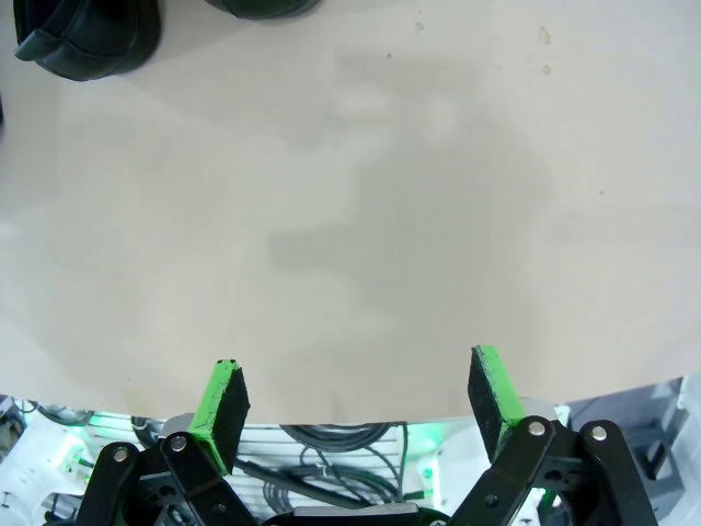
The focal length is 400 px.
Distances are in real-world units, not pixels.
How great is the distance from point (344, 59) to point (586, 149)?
16.2 cm

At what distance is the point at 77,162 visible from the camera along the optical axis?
251 millimetres

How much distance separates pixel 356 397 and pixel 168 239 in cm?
19.1

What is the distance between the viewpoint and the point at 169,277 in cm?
28.3

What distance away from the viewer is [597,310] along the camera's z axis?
0.849 ft

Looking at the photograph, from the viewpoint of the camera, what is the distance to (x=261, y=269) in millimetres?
271

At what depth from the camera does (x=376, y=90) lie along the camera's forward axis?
0.217 meters

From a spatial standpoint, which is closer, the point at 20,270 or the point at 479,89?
the point at 479,89

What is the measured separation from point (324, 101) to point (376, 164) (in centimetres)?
5.0

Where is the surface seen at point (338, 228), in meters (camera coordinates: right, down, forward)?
(-0.007, -0.029, 0.254)

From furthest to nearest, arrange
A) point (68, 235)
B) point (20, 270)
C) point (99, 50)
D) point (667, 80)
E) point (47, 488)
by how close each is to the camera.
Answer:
point (47, 488)
point (20, 270)
point (68, 235)
point (667, 80)
point (99, 50)

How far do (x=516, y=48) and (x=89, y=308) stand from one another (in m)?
0.390

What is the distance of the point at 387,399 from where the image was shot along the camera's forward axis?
308 millimetres

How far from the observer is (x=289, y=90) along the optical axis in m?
0.221

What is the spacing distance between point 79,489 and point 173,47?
825mm

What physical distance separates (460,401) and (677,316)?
8.12 inches

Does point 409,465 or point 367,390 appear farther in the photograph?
point 409,465

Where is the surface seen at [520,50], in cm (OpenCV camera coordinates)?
(10.2, -13.4, 19.6)

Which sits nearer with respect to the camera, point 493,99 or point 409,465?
point 493,99

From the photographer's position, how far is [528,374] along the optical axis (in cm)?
28.7

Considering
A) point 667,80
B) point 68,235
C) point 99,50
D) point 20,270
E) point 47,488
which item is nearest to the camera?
point 99,50

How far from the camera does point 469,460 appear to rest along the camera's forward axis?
0.456 meters

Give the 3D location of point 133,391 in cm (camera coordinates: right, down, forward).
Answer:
(-21.5, 11.7, 34.2)
